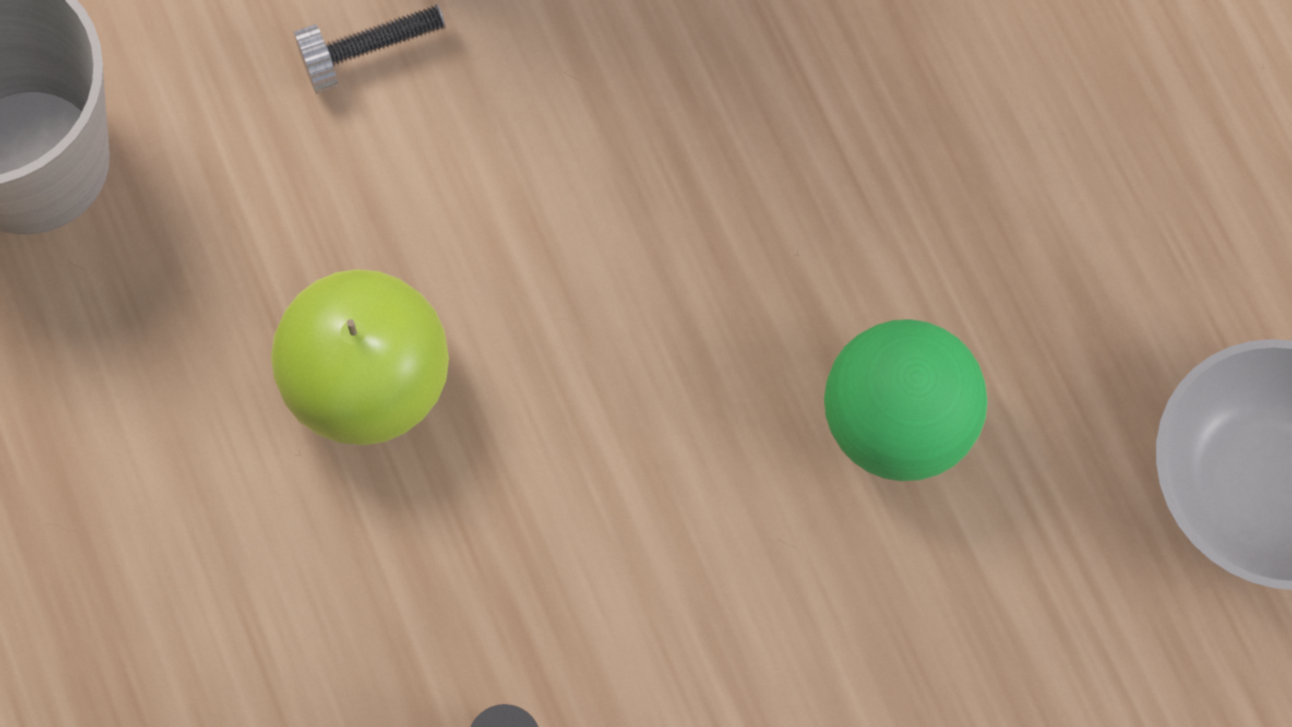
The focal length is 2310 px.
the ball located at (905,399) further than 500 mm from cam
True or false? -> true
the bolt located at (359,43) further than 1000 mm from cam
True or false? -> false
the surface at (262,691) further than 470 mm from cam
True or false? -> true
